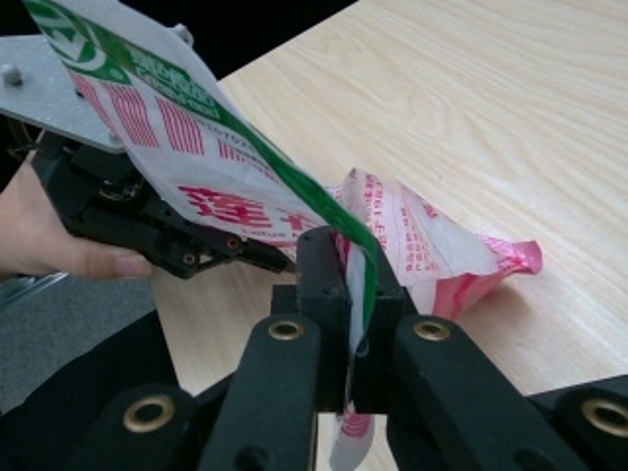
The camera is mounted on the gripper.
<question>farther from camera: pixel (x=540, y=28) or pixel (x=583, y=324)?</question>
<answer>pixel (x=540, y=28)</answer>
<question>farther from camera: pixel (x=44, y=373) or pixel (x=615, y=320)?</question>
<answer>pixel (x=44, y=373)</answer>
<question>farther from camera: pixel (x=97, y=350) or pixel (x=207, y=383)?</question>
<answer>pixel (x=97, y=350)</answer>
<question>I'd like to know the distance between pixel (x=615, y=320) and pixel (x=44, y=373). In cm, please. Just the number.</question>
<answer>127.9</answer>
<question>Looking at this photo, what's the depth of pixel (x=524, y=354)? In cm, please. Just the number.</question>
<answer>20.5</answer>
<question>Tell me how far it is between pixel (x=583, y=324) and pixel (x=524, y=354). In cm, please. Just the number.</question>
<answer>3.1</answer>
